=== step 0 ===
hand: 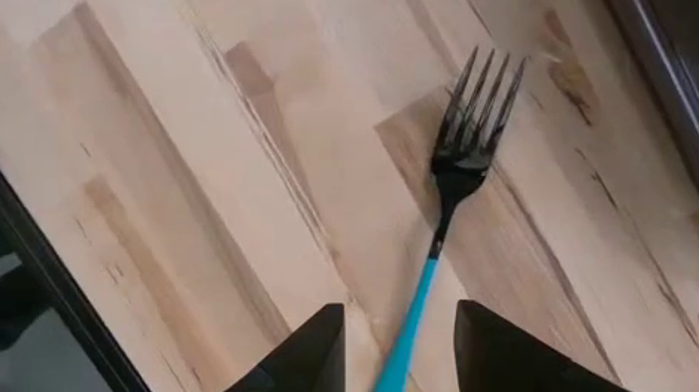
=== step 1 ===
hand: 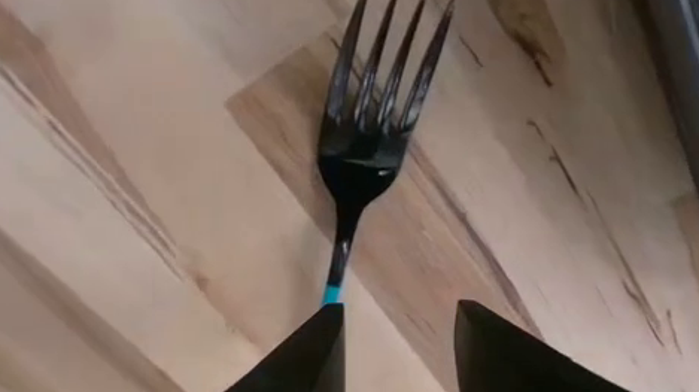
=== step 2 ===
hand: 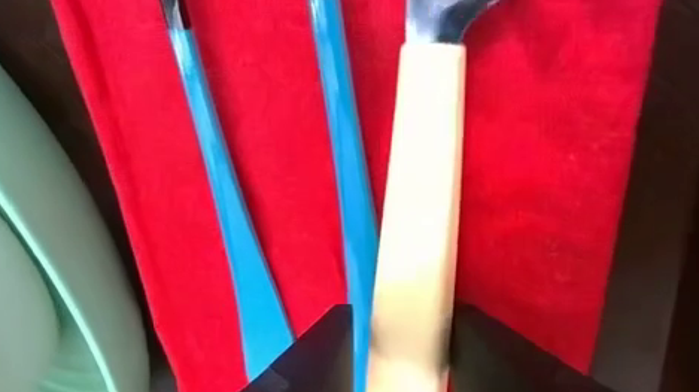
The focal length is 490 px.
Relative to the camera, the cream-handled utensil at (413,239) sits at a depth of 3.8 inches.
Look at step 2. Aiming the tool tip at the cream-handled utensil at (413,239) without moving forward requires 0.1 inches right and 0.9 inches up.
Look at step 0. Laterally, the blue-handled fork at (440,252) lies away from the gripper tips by 1.3 inches right.
